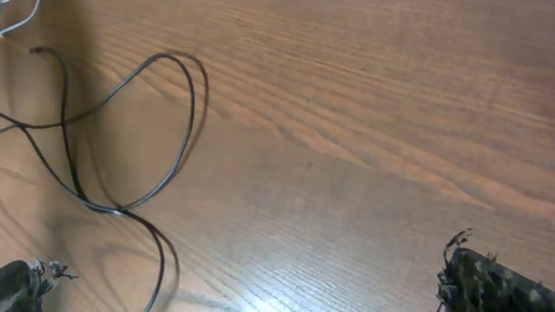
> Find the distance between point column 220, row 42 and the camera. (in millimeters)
Depth: 486 millimeters.
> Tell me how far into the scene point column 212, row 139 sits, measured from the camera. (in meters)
The depth is 0.463 meters.
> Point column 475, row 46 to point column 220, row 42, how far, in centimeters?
roughly 27.0 centimeters
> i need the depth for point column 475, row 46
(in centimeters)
Looks like 38.7 centimeters.
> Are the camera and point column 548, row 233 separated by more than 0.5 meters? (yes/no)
no
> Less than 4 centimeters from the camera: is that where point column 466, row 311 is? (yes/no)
no
